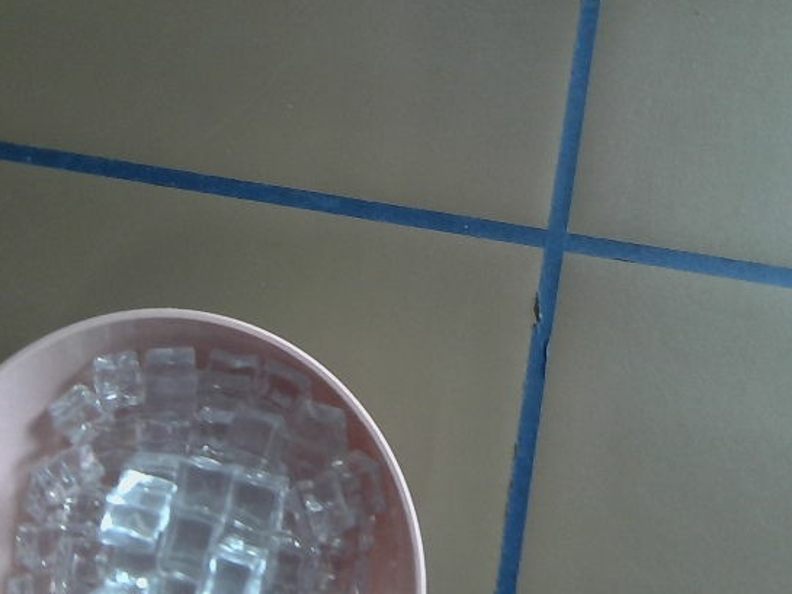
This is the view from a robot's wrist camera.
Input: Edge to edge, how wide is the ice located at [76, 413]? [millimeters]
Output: 23
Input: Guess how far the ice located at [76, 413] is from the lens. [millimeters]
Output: 304
